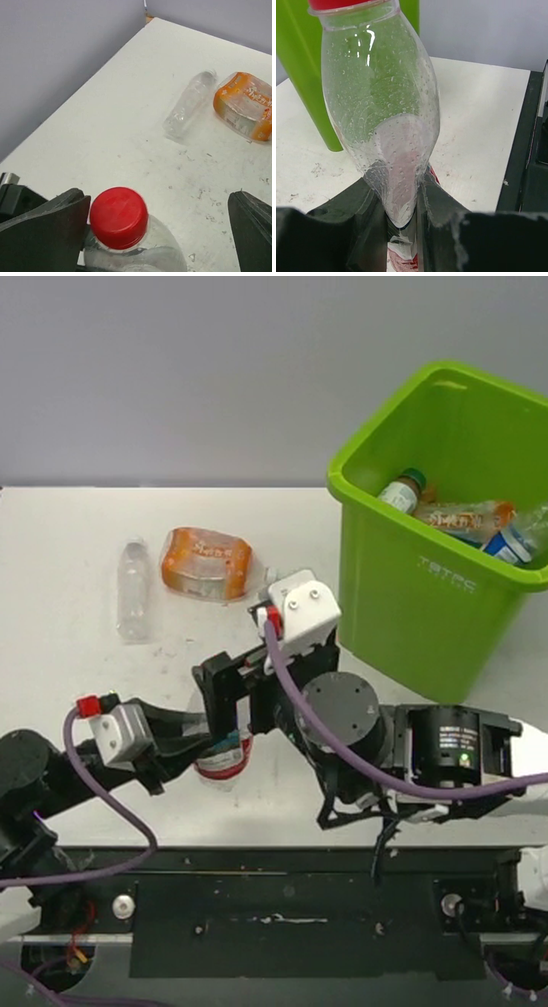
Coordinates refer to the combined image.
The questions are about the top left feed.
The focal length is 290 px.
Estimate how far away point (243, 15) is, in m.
0.726
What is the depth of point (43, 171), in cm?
63.3
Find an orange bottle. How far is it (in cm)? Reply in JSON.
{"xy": [251, 105], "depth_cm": 59.3}
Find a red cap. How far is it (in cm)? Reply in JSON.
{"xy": [118, 216], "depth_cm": 15.1}
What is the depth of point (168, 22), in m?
0.874
